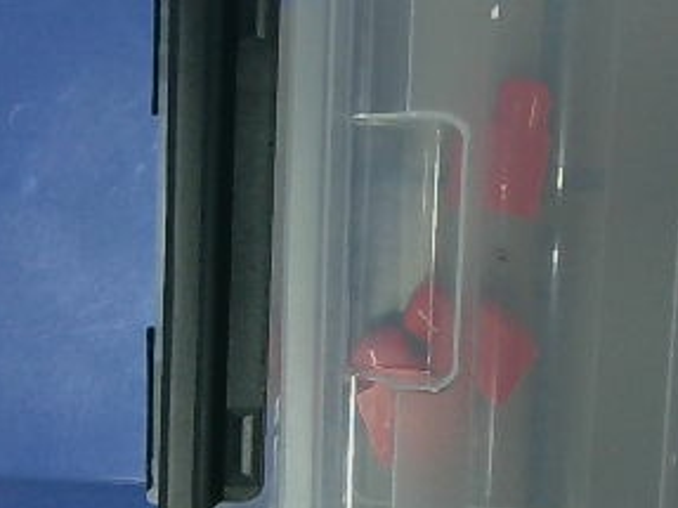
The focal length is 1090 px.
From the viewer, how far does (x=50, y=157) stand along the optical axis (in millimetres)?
512

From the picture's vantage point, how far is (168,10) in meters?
0.31

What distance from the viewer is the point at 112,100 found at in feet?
1.65

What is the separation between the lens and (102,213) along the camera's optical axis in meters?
0.51

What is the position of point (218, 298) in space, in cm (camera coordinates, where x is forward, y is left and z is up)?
(32.8, 3.5, -1.3)

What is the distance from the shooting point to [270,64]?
323 millimetres

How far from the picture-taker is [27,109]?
1.671 ft

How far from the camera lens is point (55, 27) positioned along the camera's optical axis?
1.644ft

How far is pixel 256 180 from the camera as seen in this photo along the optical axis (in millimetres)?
326

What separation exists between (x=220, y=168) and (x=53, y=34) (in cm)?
21.6

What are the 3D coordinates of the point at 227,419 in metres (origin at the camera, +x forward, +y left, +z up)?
(0.336, 0.033, -0.050)

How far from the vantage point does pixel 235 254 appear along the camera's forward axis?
330mm

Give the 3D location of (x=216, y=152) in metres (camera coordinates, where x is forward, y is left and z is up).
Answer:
(0.319, 0.035, 0.029)
